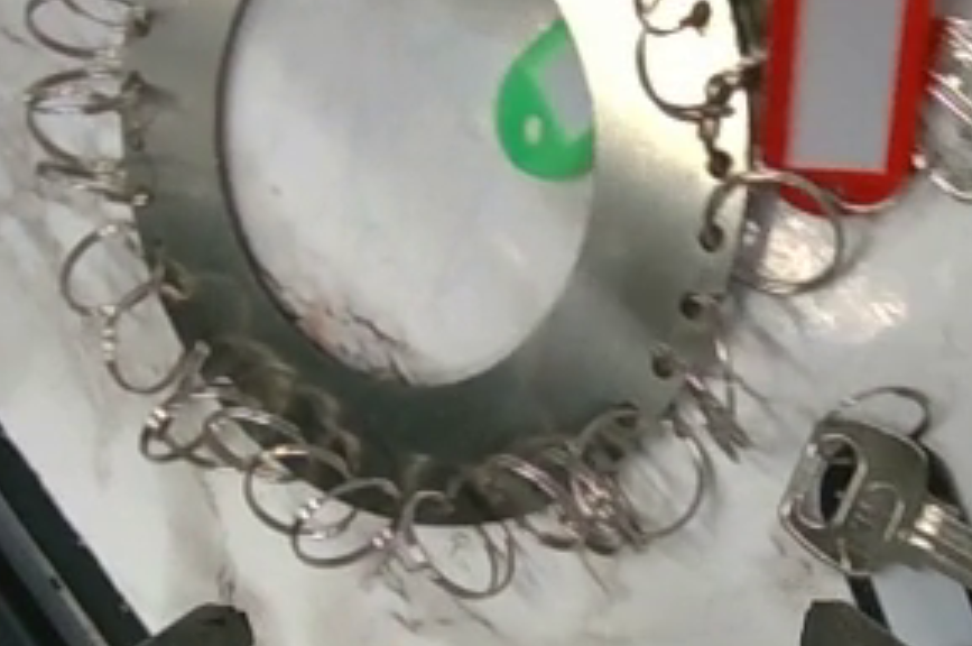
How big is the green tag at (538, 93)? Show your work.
Actual span ≈ 2.4 cm
Endpoints: (528, 41), (556, 180)
Span in pixels = sqrt((556 - 528)^2 + (180 - 41)^2) = 142 px
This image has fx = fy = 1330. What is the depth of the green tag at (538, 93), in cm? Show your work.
Depth = focal length * actual span / span in pixels = 1330 * 2.4 / 142 = 22.5 cm
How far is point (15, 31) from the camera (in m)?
0.28
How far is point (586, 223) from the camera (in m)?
0.22
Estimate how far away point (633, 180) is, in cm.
21.6
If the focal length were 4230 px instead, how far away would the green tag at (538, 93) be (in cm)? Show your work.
Depth = focal length * actual span / span in pixels = 4230 * 2.4 / 142 = 71.5 cm
